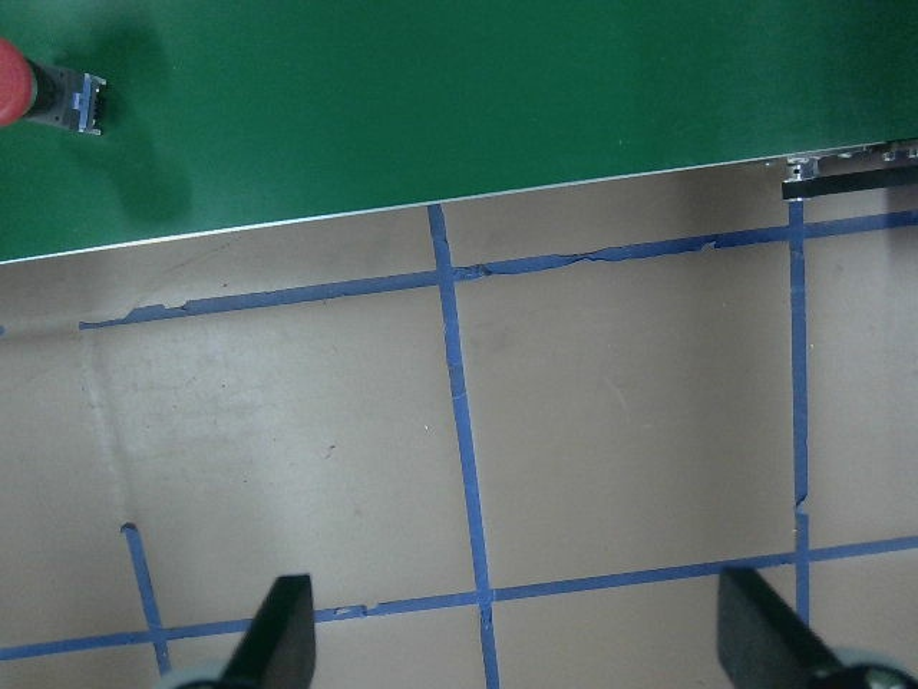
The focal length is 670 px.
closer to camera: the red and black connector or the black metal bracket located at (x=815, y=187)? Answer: The red and black connector
